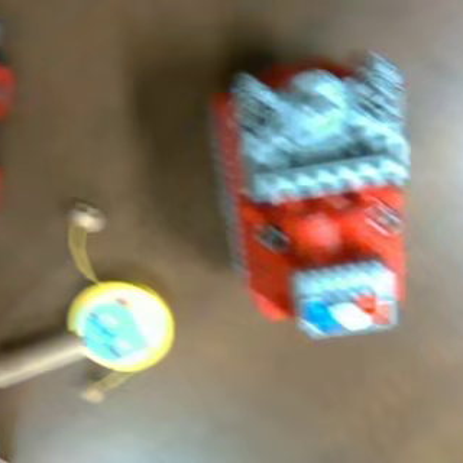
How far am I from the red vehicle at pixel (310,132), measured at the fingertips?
10.4 cm.
